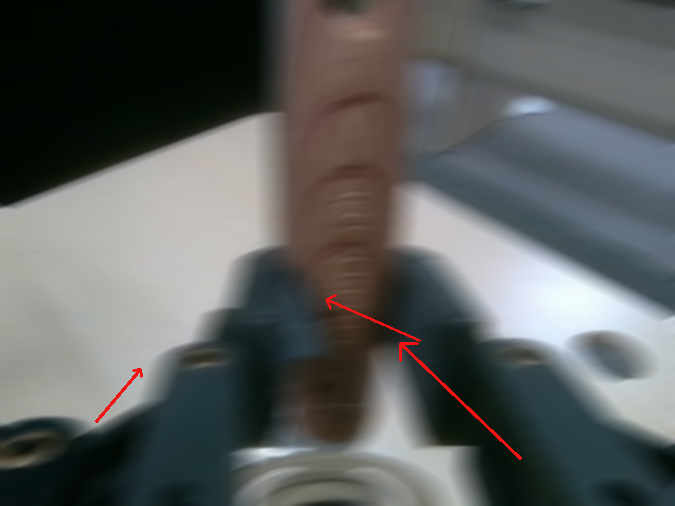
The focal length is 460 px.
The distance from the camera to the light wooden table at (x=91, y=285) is 413 millimetres.
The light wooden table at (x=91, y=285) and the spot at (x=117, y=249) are 52 millimetres apart.
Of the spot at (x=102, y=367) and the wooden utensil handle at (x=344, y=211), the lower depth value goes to the wooden utensil handle at (x=344, y=211).
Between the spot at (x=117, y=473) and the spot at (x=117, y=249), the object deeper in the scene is the spot at (x=117, y=249).
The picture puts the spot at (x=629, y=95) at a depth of 1607 millimetres.
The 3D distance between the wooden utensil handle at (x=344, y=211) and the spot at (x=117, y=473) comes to 57 millimetres.
